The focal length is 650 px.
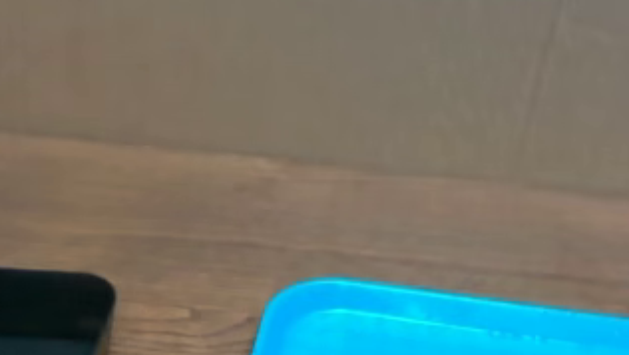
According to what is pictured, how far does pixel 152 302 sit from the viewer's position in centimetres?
39.5

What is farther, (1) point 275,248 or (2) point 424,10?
(2) point 424,10

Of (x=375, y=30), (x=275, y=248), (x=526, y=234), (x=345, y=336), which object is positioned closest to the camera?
(x=345, y=336)

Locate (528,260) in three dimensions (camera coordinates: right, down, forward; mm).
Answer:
(161, 63, 486)

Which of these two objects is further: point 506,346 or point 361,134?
point 361,134

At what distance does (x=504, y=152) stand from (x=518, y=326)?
9.93 inches

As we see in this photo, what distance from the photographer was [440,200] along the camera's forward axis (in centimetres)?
56.8

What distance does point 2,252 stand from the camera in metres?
0.432

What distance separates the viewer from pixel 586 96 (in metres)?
0.593

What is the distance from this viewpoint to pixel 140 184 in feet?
1.785

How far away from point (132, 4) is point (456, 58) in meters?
0.290

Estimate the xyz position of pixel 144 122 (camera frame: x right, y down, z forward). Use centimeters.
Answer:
(-16.4, -5.1, 62.7)

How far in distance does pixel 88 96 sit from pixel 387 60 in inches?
11.10

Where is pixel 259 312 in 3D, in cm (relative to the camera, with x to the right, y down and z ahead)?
(-3.4, 8.4, 39.7)

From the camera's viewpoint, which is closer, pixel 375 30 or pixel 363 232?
pixel 363 232

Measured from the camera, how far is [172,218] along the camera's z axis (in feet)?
1.633

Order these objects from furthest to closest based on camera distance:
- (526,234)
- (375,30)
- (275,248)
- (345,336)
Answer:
1. (375,30)
2. (526,234)
3. (275,248)
4. (345,336)

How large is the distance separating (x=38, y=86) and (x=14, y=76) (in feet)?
0.078

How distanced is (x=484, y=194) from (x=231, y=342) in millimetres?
310

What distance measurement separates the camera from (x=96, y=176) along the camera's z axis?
55.2 centimetres

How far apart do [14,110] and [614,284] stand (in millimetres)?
553

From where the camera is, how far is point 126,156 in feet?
1.946

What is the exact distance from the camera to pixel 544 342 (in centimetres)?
39.1
